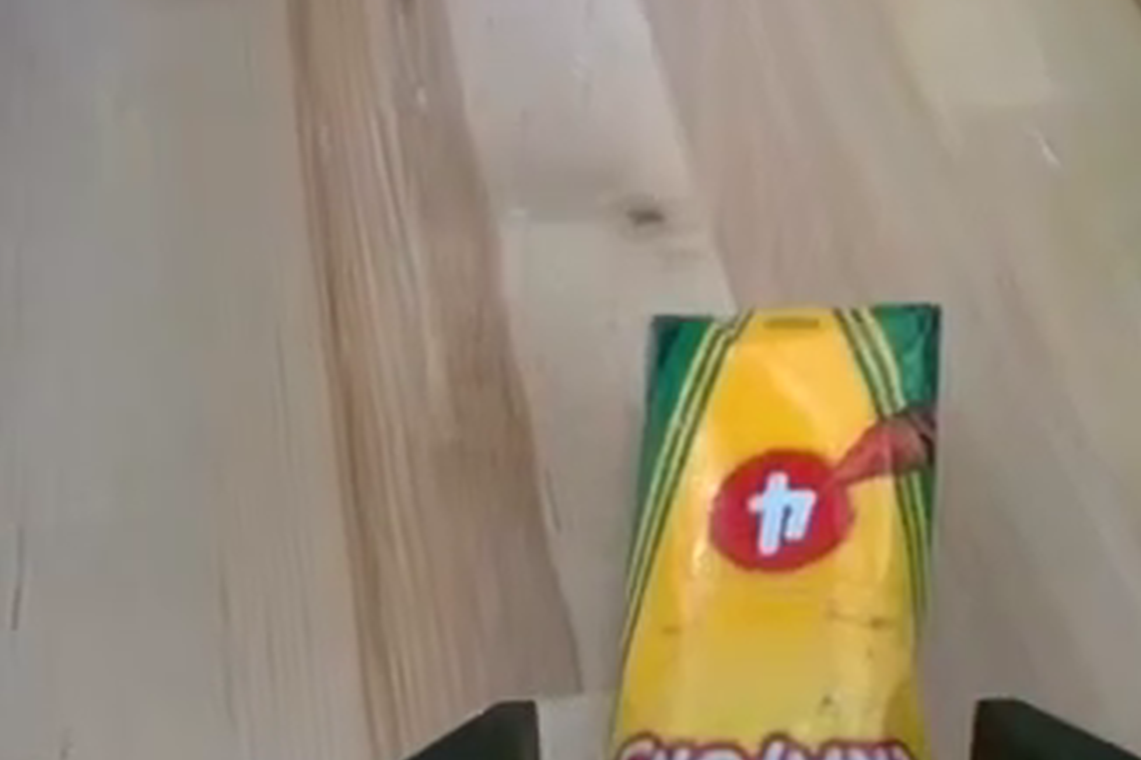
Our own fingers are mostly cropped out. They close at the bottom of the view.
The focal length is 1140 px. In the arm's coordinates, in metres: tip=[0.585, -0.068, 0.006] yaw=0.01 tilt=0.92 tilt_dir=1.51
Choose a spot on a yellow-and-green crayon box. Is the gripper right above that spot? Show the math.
Yellow-and-green crayon box: pixel (778, 660)
Where the gripper would land: (766, 741)
Gap right in the image ≈ 0.000 m
Gap up in the image ≈ 0.006 m
Image right, in the arm's axes = (cos(yaw), sin(yaw)) = (cos(0.01), sin(0.01)) = (1.000, 0.010)
Image up, in the arm's axes = (-sin(yaw), cos(yaw)) = (-0.010, 1.000)
Move = gap right * image right + gap up * image up = 0.000 * (1.000, 0.010) + 0.006 * (-0.010, 1.000) = (0.000, 0.006) m
Goal = tip + move = (0.585, -0.068) + (0.000, 0.006) = (0.585, -0.062) m
Length of the move = sqrt(0.000^2 + 0.006^2) = 0.006 m
Lined up (within 0.02 m)? 0.006 < 0.02, so yes
